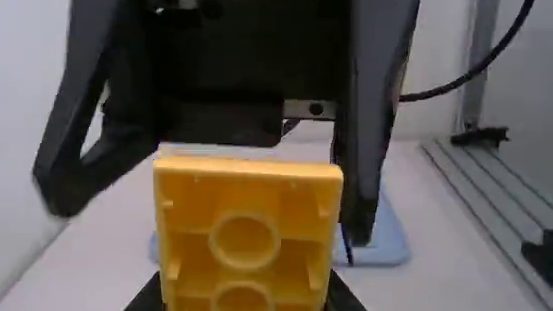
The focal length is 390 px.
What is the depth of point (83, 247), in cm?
62.4
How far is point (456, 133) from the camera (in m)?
0.928
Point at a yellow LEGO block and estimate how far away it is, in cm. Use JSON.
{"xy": [246, 281], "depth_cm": 7.2}
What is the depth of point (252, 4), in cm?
13.4
